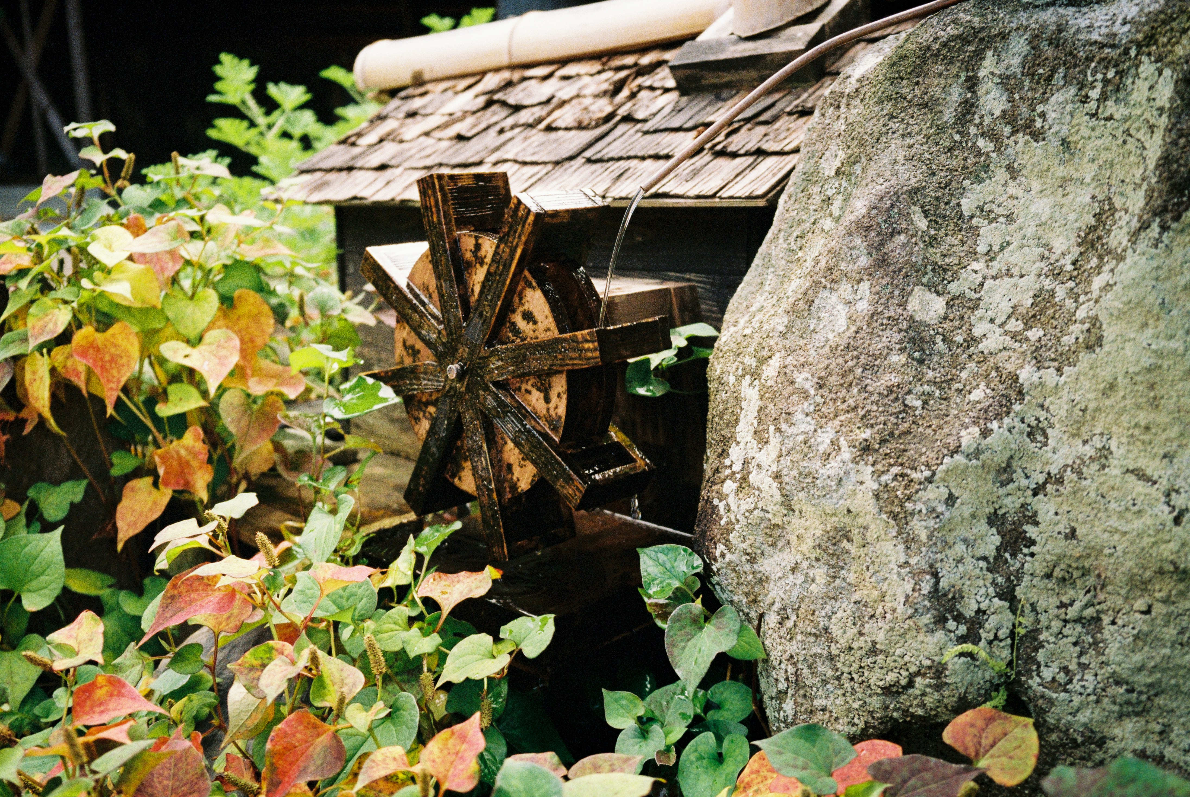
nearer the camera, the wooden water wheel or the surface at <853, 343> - the surface at <853, 343>
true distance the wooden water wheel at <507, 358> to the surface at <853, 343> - 26.2 cm
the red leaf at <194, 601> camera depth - 68.0 cm
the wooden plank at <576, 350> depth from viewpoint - 73.3 cm
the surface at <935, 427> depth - 61.9 cm
